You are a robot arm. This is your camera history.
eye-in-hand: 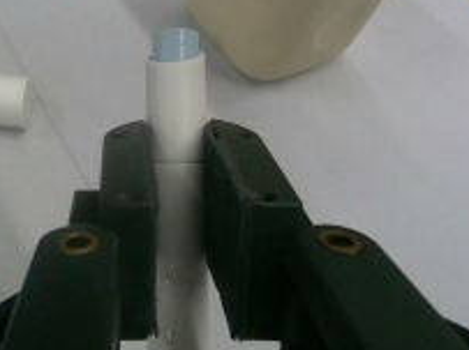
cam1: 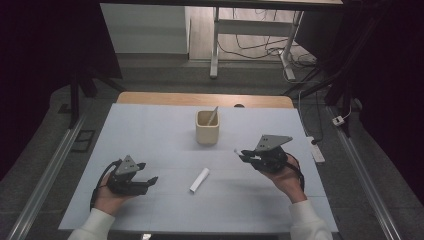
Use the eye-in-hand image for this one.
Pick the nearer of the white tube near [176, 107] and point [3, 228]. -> the white tube near [176, 107]
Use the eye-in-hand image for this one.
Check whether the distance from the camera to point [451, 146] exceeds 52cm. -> nope
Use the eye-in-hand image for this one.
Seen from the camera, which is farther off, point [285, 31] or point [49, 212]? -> point [285, 31]
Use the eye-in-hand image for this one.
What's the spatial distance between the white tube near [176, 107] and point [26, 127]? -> about 15cm
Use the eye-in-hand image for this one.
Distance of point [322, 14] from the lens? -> about 24cm
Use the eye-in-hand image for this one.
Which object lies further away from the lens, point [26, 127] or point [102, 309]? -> point [26, 127]
